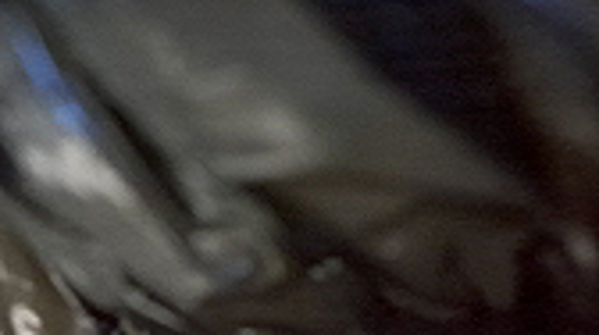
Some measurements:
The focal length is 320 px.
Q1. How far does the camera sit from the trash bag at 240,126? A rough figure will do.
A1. 105 millimeters.

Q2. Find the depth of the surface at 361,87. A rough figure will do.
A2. Maybe 95 millimeters.

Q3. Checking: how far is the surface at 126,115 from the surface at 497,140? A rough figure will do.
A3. Roughly 122 millimeters in a straight line.

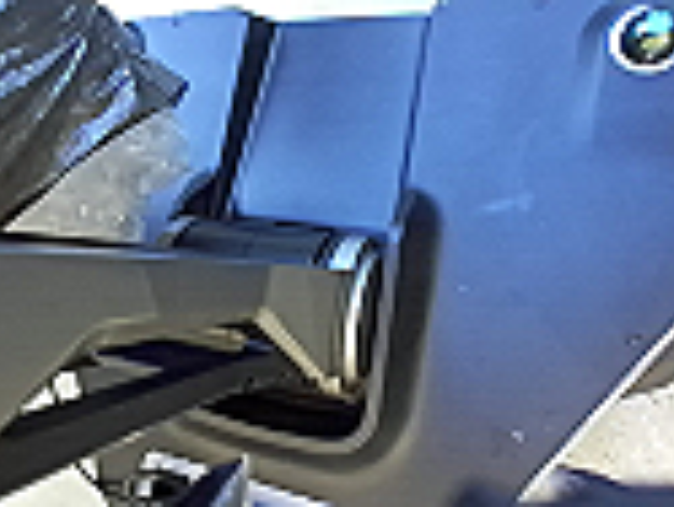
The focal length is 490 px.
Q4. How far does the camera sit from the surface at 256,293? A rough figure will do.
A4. 251 millimeters.

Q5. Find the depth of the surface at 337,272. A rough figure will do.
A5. Maybe 326 millimeters.

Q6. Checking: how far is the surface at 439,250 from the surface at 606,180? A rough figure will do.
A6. Roughly 135 millimeters in a straight line.

